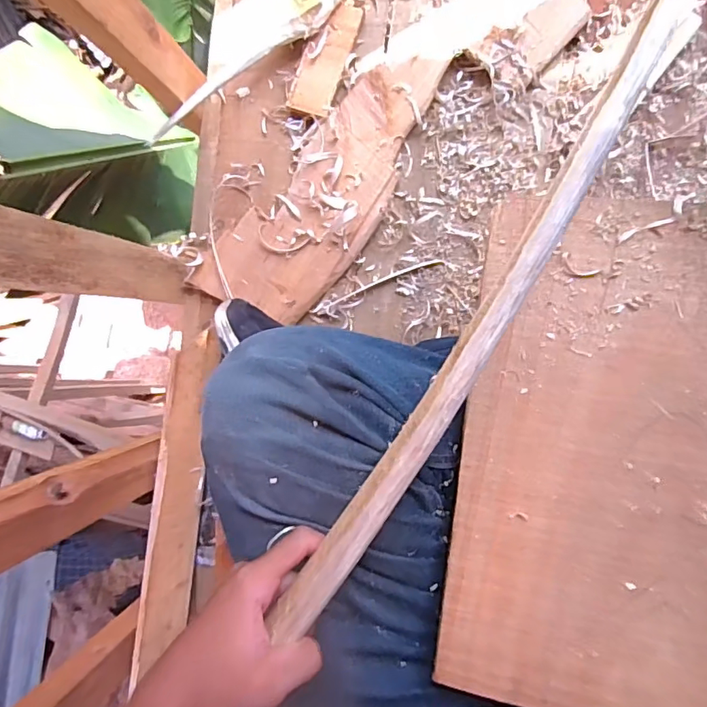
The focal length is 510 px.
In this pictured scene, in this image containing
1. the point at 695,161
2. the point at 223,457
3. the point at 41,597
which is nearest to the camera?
the point at 223,457

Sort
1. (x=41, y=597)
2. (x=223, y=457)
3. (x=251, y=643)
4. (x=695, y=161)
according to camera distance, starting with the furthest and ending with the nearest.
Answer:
1. (x=41, y=597)
2. (x=695, y=161)
3. (x=223, y=457)
4. (x=251, y=643)

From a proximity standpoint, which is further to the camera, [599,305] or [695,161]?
[695,161]

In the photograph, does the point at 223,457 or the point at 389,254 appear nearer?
the point at 223,457

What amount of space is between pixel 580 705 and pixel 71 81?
1158 millimetres

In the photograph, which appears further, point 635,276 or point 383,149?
point 383,149

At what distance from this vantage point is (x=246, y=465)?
1.111 feet

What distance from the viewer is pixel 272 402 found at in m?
0.329

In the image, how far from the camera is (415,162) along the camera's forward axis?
0.519m

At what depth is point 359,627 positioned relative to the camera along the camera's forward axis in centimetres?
36.0

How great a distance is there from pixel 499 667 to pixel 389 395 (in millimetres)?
177

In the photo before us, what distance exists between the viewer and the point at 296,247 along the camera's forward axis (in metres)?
0.527

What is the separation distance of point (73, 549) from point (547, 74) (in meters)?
1.686

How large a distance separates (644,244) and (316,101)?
0.348 metres

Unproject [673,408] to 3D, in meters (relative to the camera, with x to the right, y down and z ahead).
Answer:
(0.200, 0.033, 0.323)

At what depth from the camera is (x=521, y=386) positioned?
342 millimetres

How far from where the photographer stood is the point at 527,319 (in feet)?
1.132

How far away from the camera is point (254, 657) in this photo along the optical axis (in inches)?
11.92

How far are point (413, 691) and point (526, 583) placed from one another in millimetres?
108

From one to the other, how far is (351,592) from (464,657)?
0.260 ft

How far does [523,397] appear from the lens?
34.1 centimetres

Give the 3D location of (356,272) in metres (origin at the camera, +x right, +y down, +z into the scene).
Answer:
(0.003, -0.087, 0.541)

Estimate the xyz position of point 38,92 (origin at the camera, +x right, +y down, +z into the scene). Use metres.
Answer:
(-0.569, -0.473, 0.892)
